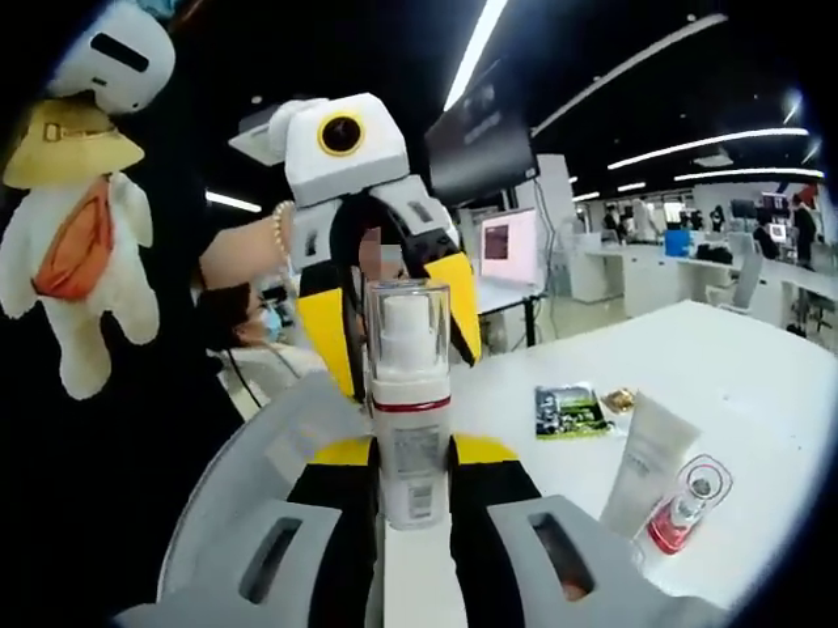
Turn this picture upside down. Is the pump bottle at [411, 399] then on the left or right of the green sachet at [566, 408]?
Answer: right
Drawing a vertical line through the pump bottle at [411, 399], how many of the green sachet at [566, 408] and the pump bottle at [411, 399] lie strictly to its right in the picture: one or none?
Answer: one
Suppose someone insists the pump bottle at [411, 399] is not farther from the camera than the green sachet at [566, 408]. Are they right or wrong?
Answer: right
